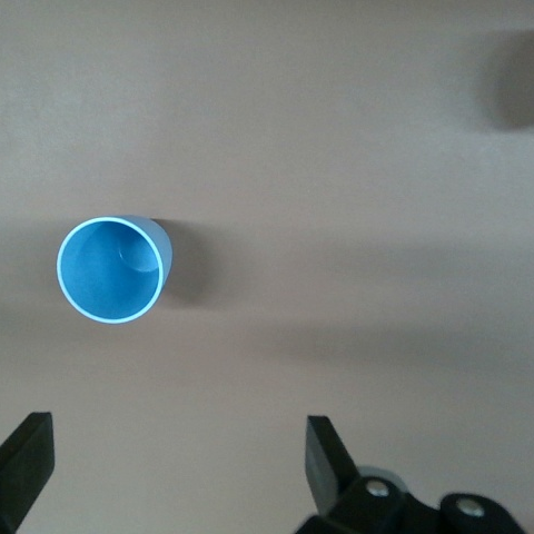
1. what vertical direction in the picture gets the gripper away from the sky-blue cup seen at 114,264, down or up?
Down
2. Horizontally in the image, which side of the sky-blue cup seen at 114,264 is the gripper on?
Right
3. Does 0.2m of forward motion overshoot the sky-blue cup seen at 114,264, in terms of where the gripper's fingertips end up? Reply YES or NO.
NO
